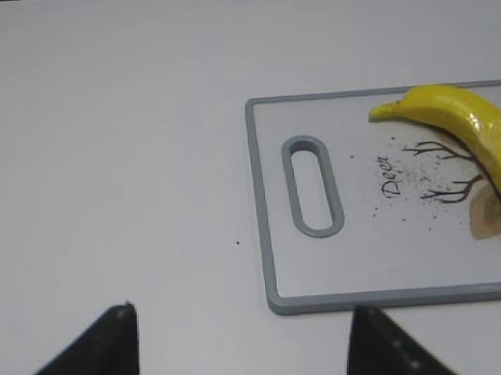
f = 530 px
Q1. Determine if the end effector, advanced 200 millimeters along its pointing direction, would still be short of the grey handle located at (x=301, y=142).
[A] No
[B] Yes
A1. [B] Yes

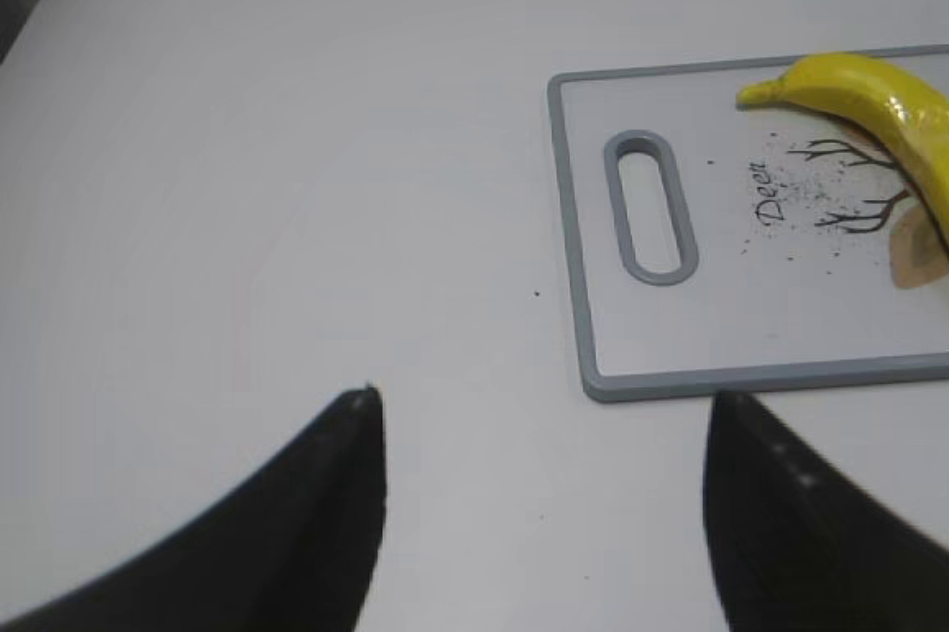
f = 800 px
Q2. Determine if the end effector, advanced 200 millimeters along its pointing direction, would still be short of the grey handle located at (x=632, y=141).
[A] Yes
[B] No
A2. [A] Yes

